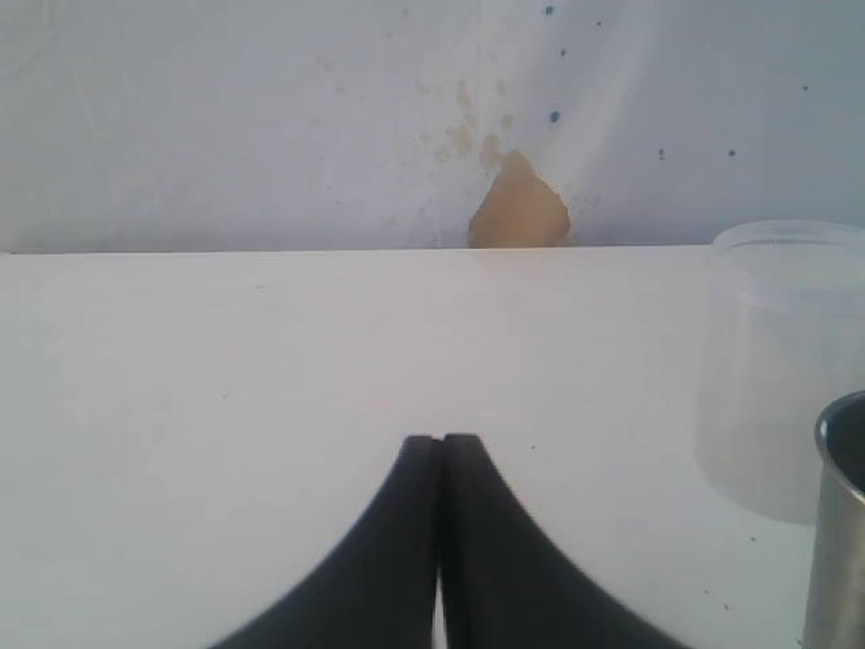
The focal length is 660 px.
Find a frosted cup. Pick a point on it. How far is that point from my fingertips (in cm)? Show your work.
Where the fingertips would meet: pixel (439, 472), depth ~ 12.0 cm
Frosted cup: pixel (783, 365), depth ~ 32.7 cm
Ahead = object depth - fingertip depth = 32.7 - 12.0 = 20.7 cm
Right of the fingertips ~ 17.0 cm
Down from the fingertips ~ 0.3 cm
Total distance = sqrt(ahead**2 + right**2 + down**2) = sqrt(20.7**2 + 17.0**2 + 0.3**2) = 26.8 cm
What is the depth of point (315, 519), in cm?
37.2
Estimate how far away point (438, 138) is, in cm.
70.5
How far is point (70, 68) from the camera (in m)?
0.696
